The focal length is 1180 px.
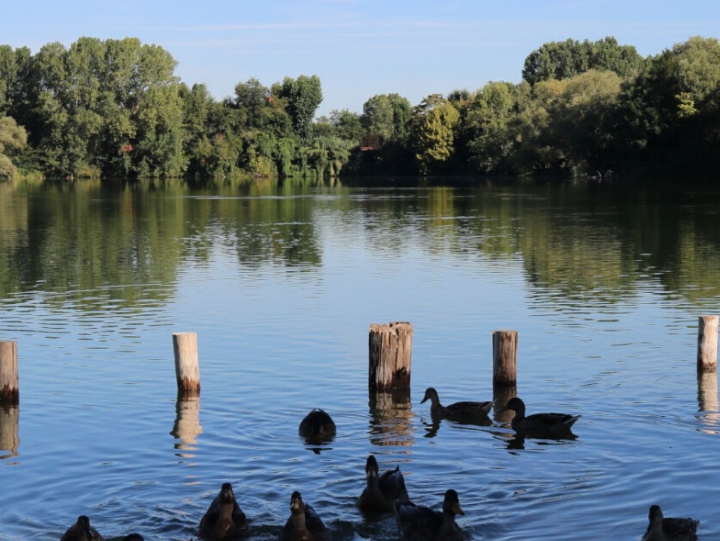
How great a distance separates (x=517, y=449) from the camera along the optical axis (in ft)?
58.4

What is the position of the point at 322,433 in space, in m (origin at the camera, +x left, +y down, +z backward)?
(0.58, 2.53, -18.39)

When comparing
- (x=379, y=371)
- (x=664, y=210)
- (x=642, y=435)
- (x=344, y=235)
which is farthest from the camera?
(x=664, y=210)

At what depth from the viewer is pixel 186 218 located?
75385 millimetres

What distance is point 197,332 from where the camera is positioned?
2993cm

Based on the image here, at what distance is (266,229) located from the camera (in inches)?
2600

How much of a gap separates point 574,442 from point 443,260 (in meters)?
29.1

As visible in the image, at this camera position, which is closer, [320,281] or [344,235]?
[320,281]

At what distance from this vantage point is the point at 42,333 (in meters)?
29.6

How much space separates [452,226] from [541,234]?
8.66 m

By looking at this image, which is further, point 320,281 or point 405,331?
point 320,281

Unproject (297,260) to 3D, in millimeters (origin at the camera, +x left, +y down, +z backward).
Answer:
(2528, -415, -48198)

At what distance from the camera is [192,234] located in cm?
6234

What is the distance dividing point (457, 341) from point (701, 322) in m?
6.86

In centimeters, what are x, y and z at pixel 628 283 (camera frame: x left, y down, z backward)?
(-870, 42, -3786)

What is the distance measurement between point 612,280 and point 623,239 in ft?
50.2

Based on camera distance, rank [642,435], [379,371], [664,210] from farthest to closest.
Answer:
[664,210]
[379,371]
[642,435]

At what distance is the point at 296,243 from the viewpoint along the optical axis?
56.5 metres

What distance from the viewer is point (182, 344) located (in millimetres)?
21489

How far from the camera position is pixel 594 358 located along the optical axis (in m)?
25.0

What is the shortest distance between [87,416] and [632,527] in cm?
1042

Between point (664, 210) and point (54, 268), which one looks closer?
point (54, 268)

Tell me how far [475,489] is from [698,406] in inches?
245
